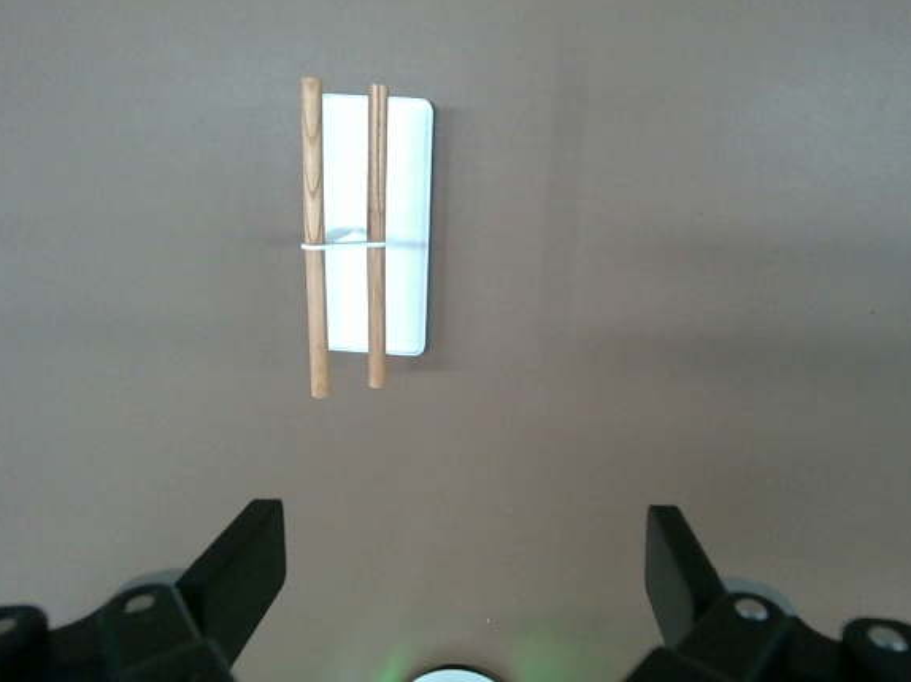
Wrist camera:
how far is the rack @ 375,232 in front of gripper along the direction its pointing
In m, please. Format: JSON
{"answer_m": 0.327}
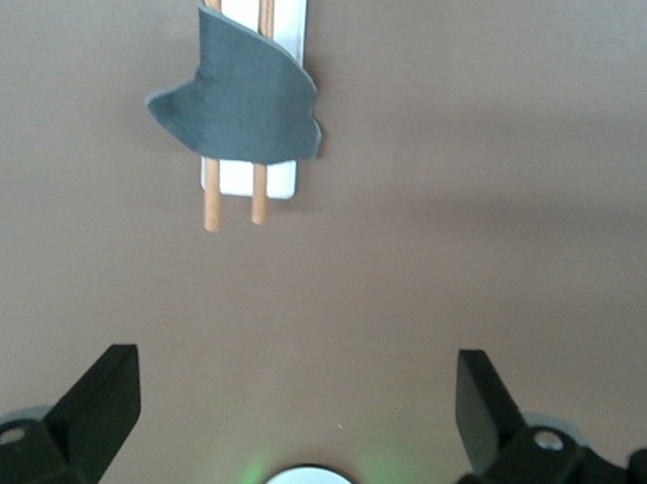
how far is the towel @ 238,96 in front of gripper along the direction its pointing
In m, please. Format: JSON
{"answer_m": 0.318}
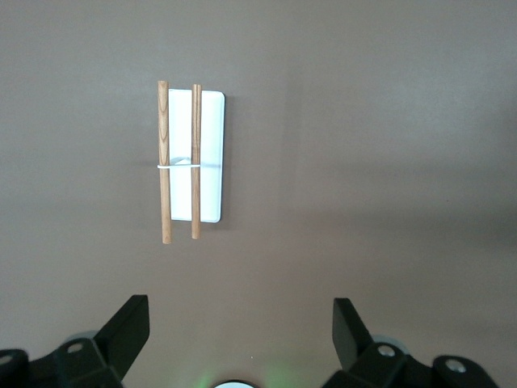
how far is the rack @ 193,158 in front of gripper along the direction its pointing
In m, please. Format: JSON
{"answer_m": 0.328}
